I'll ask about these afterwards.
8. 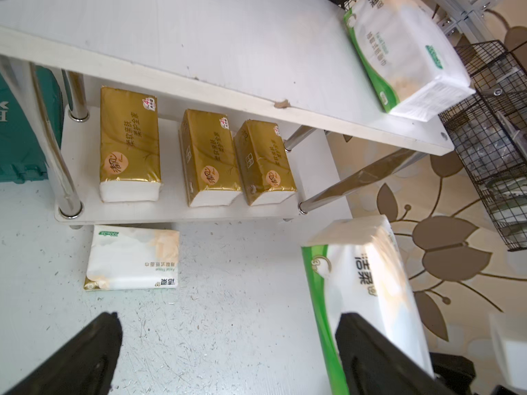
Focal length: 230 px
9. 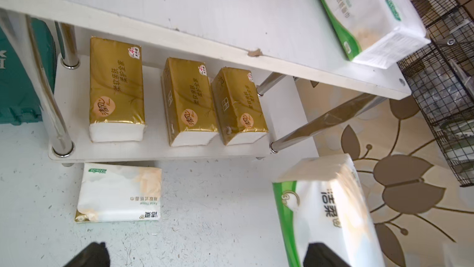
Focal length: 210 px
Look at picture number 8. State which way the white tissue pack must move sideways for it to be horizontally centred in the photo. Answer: left
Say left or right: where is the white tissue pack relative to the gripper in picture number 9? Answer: right
